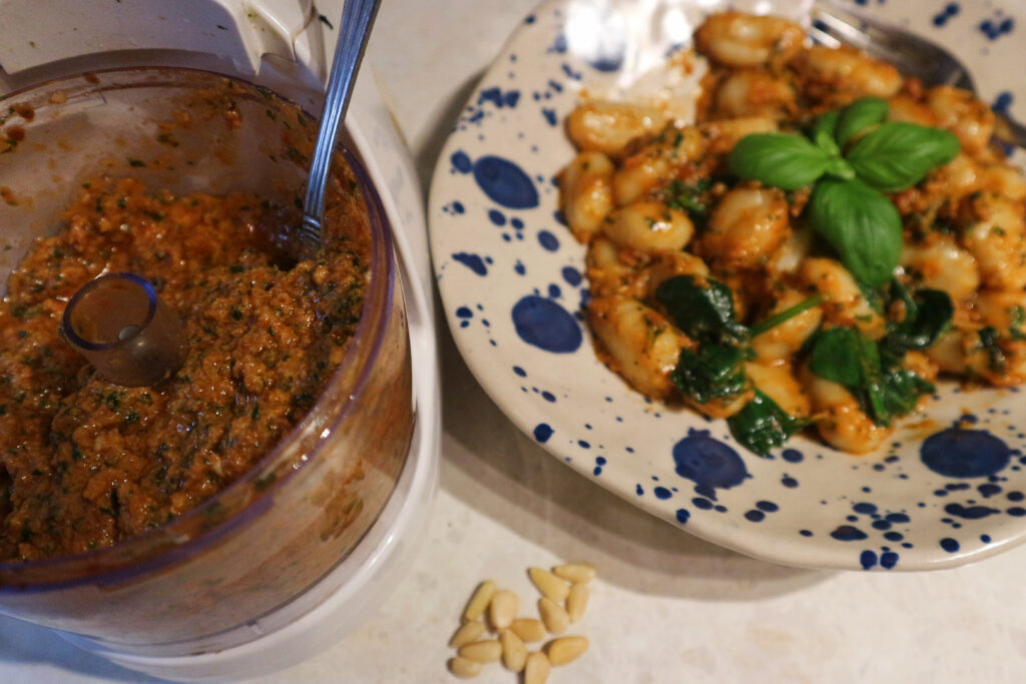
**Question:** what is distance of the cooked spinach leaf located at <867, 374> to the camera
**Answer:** 303 mm

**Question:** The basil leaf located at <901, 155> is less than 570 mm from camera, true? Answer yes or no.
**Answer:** yes

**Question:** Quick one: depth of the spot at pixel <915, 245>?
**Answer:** 326 mm

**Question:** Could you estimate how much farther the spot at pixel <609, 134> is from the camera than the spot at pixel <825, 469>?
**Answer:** 54 mm

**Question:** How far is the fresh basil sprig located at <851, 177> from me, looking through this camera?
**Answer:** 316 mm

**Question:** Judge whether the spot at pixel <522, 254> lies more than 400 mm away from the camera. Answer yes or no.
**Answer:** no

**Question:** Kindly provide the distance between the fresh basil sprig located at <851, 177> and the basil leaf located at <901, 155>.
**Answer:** 17 mm

